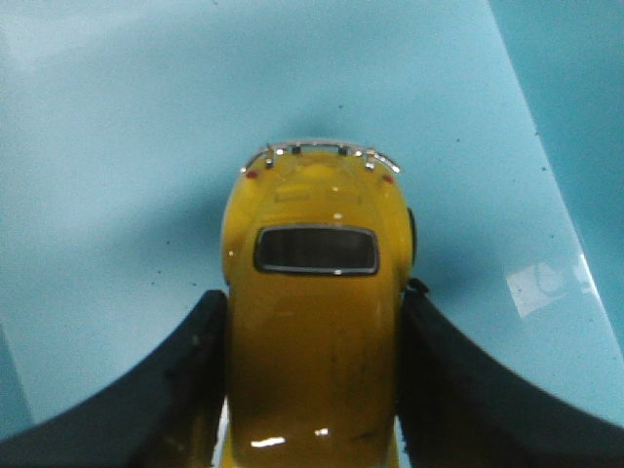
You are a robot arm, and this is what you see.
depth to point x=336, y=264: 9.9 centimeters.
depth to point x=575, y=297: 18.3 centimeters.
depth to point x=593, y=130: 16.6 centimeters.
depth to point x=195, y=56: 18.2 centimeters.
